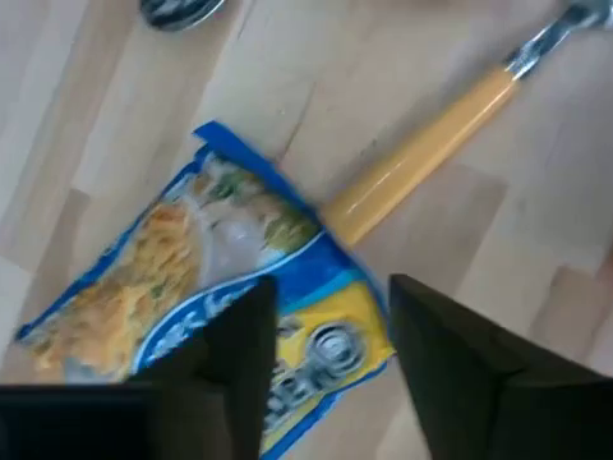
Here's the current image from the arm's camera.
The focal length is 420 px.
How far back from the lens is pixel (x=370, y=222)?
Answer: 16.9 centimetres
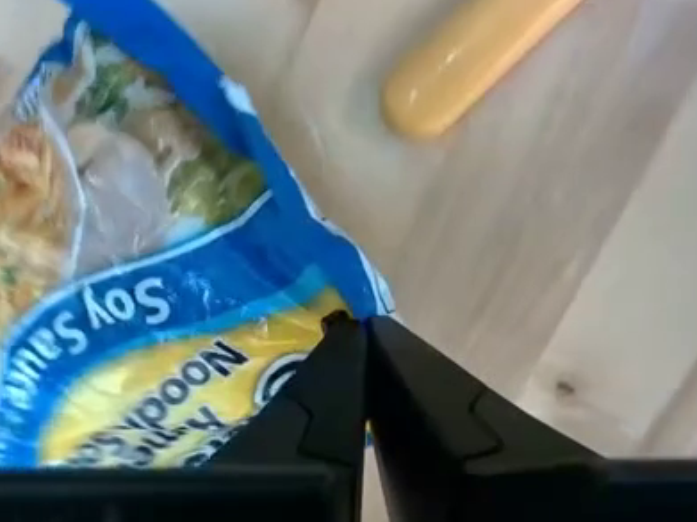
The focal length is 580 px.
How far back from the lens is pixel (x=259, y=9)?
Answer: 14.6 centimetres
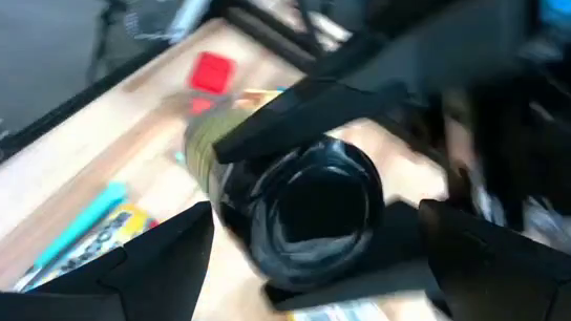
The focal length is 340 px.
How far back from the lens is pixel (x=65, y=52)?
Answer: 143.1 centimetres
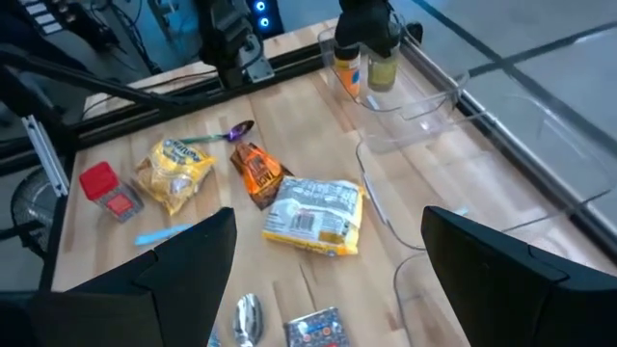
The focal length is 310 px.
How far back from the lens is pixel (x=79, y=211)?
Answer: 54.5 centimetres
